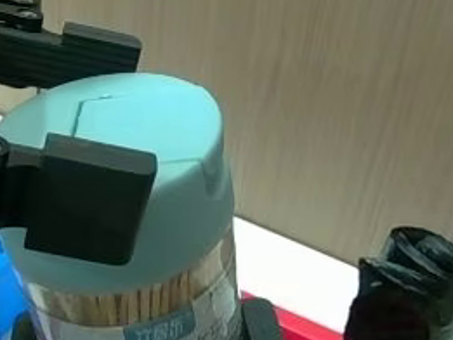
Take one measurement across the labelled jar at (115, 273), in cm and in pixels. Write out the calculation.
Real span ~ 4.1 cm
Endpoints: (19, 280), (235, 265)
Span in the image = sqrt((235 - 19)**2 + (280 - 265)**2) = 217 px
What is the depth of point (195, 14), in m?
0.556
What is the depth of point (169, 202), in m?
0.111
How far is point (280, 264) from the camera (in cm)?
56.2
